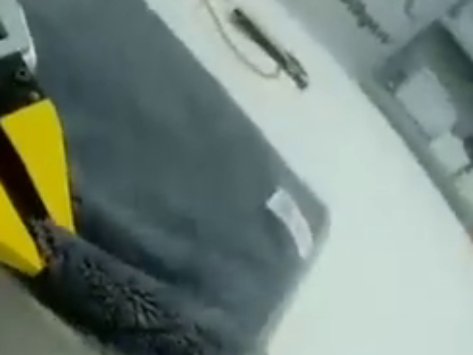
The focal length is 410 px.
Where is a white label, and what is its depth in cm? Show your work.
Pixel: (280, 203)
Edges: (274, 194), (312, 250)
Span in pixels = sqrt((312 - 274)^2 + (250 - 194)^2) = 68 px
Actual span ≈ 5.3 cm
Distance from the camera = focal length * actual span / span in pixels = 410 * 5.3 / 68 = 32.0 cm
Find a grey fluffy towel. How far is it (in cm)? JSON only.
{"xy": [176, 273], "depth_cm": 20.4}
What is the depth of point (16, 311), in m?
0.143
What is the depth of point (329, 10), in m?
2.212
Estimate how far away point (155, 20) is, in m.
0.374
